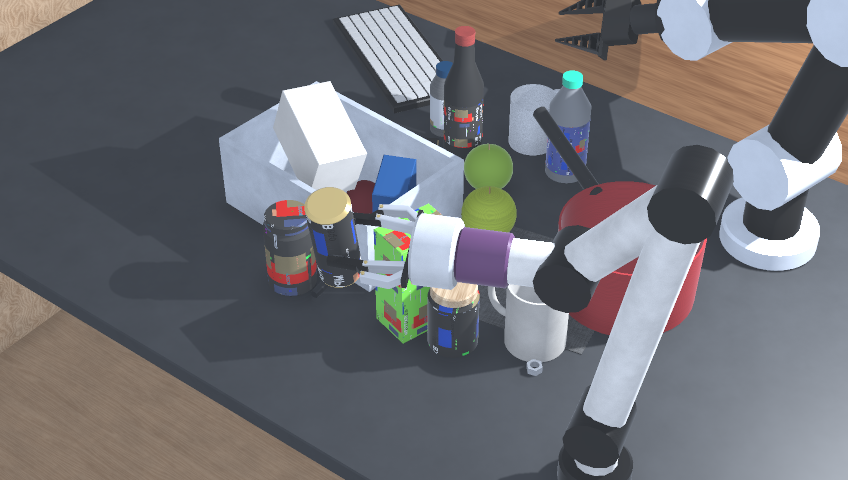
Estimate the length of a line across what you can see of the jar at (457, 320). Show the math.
Physical size ≈ 6.5 cm
Edge pixels: (428, 320), (478, 320)
Apparent size = 478 − 428 = 50 px
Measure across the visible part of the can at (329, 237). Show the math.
Physical size ≈ 4.9 cm
Edge pixels: (312, 241), (355, 233)
Apparent size = √((355 − 312)² + (241 − 233)²) = 44 px
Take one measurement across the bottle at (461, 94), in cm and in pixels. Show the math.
Physical size ≈ 5.9 cm
Edge pixels: (444, 94), (483, 94)
Apparent size = 483 − 444 = 39 px
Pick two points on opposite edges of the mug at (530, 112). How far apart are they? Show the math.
Physical size ≈ 11.4 cm
Edge pixels: (522, 153), (537, 84)
Apparent size = √((537 − 522)² + (153 − 84)²) = 71 px
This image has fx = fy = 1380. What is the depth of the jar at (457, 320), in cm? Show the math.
Distance from the camera = focal length × physical size / apparent size = 1380 × 6.5 / 50 = 179.4 cm
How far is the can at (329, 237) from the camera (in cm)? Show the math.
Distance from the camera = focal length × physical size / apparent size = 1380 × 4.9 / 44 = 153.7 cm
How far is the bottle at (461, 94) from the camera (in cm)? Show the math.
Distance from the camera = focal length × physical size / apparent size = 1380 × 5.9 / 39 = 208.8 cm
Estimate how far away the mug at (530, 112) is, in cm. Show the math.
Distance from the camera = focal length × physical size / apparent size = 1380 × 11.4 / 71 = 221.6 cm
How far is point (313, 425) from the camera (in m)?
1.747
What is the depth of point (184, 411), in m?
2.598
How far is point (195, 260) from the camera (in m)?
1.989
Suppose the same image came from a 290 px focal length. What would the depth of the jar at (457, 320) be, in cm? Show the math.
Distance from the camera = focal length × physical size / apparent size = 290 × 6.5 / 50 = 37.7 cm
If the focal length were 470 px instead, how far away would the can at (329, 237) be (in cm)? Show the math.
Distance from the camera = focal length × physical size / apparent size = 470 × 4.9 / 44 = 52.3 cm
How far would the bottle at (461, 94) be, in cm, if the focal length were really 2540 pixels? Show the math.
Distance from the camera = focal length × physical size / apparent size = 2540 × 5.9 / 39 = 384.3 cm
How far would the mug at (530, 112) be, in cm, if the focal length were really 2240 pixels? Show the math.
Distance from the camera = focal length × physical size / apparent size = 2240 × 11.4 / 71 = 359.7 cm
